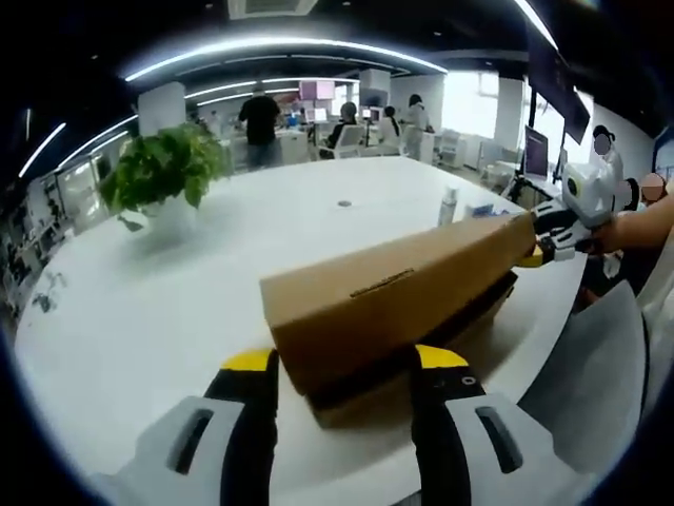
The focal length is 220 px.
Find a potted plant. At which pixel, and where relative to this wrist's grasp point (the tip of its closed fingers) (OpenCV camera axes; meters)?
(163, 169), offset (-0.380, -0.223, 0.205)

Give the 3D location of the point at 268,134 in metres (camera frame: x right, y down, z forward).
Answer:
(-0.967, -1.461, 2.401)

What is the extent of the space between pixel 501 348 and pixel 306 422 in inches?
10.79

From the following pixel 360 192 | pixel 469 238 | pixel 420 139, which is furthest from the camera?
pixel 420 139

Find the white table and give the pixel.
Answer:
(147, 305)

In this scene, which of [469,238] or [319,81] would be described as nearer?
[469,238]

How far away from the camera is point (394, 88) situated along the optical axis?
5372mm

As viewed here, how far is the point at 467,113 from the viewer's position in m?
4.006

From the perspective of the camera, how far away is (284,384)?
21.4 centimetres

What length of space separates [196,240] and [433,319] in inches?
21.54

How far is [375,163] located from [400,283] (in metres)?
1.069

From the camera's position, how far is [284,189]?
737mm

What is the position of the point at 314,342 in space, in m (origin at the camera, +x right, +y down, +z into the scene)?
(-0.013, 0.040, 0.091)

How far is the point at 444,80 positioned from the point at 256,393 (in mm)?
6526

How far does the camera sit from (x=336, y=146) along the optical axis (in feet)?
8.168

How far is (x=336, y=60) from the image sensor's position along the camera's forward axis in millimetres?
4131

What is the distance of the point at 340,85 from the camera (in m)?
5.051

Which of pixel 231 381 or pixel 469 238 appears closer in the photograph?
pixel 231 381

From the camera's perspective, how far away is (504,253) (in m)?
0.158
